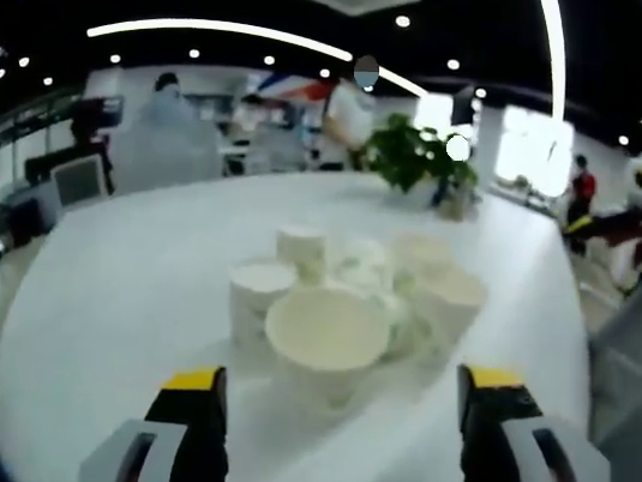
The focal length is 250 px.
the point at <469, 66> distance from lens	322.6 centimeters
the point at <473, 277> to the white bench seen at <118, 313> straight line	39.1 centimeters
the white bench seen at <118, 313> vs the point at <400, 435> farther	the white bench seen at <118, 313>
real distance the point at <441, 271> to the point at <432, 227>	44.6 centimeters
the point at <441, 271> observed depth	22.4 centimeters
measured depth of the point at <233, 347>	21.9 centimeters
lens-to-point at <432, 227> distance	62.8 centimeters
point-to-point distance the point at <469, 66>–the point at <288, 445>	527.1 centimeters
